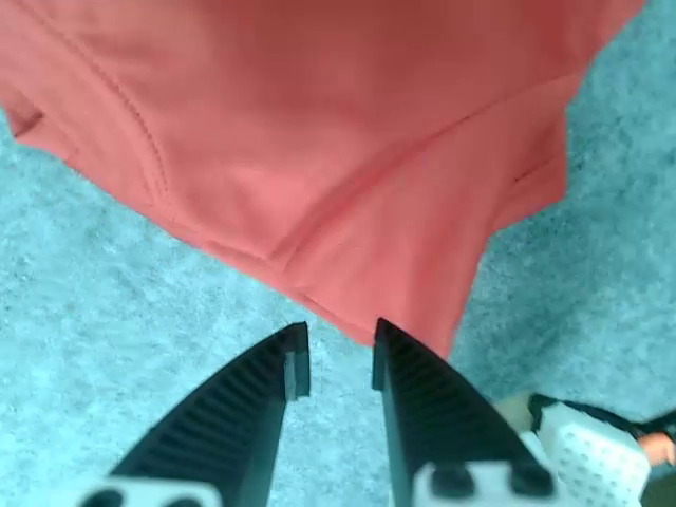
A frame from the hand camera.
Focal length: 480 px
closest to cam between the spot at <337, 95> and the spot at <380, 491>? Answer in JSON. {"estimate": "spot at <337, 95>"}
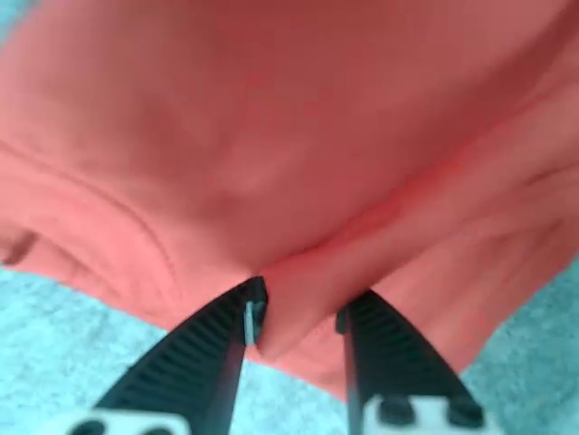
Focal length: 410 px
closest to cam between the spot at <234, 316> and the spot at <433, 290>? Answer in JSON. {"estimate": "spot at <234, 316>"}
